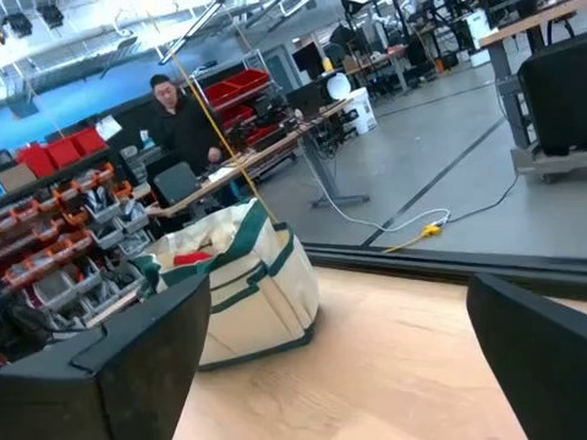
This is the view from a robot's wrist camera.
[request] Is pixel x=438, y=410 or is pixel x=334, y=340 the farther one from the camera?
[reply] pixel x=334, y=340
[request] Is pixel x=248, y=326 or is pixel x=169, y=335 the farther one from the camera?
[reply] pixel x=248, y=326
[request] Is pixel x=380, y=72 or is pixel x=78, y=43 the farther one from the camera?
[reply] pixel x=380, y=72
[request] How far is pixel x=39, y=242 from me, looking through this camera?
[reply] about 2.094 metres
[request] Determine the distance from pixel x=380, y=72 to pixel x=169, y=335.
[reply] about 6.794 metres
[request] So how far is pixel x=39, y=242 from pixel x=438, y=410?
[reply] about 2.322 metres
